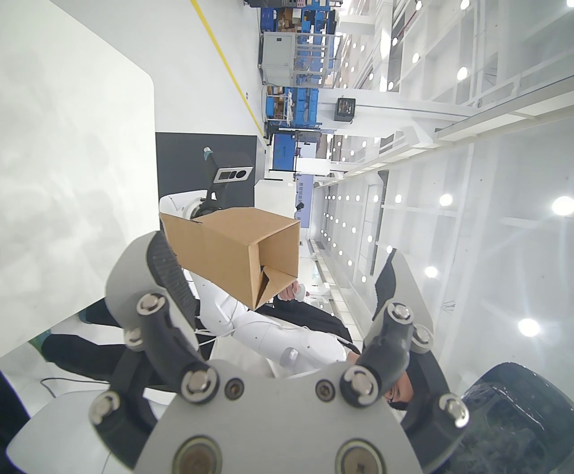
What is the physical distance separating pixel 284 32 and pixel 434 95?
3.85 metres

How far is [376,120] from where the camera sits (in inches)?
210.09

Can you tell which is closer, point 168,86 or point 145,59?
point 145,59

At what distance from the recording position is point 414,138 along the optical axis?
504.8cm

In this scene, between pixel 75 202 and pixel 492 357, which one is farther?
pixel 492 357

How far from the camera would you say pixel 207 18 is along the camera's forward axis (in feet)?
7.36

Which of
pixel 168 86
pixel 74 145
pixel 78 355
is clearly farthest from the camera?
pixel 168 86

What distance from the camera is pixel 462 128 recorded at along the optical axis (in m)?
3.99

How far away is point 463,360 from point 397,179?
4.58m

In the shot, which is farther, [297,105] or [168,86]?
[297,105]

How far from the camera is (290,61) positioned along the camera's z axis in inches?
196.44

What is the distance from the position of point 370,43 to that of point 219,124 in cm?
607.6

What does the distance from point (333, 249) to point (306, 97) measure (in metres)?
5.02

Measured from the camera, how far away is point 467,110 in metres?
4.14

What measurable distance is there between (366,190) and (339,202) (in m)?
0.99

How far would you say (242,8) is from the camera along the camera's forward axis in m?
3.42

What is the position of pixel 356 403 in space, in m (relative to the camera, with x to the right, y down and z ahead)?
(0.020, 0.042, 0.053)

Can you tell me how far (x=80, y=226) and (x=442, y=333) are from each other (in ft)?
19.19

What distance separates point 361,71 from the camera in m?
6.16

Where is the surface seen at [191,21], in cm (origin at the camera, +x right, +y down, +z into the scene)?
(-86.8, -214.2, 194.0)

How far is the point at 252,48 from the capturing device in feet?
14.04

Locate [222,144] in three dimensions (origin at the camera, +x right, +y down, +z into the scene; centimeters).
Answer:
(-32.8, -54.3, 120.4)

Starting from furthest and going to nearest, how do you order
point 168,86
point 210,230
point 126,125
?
point 168,86 → point 126,125 → point 210,230
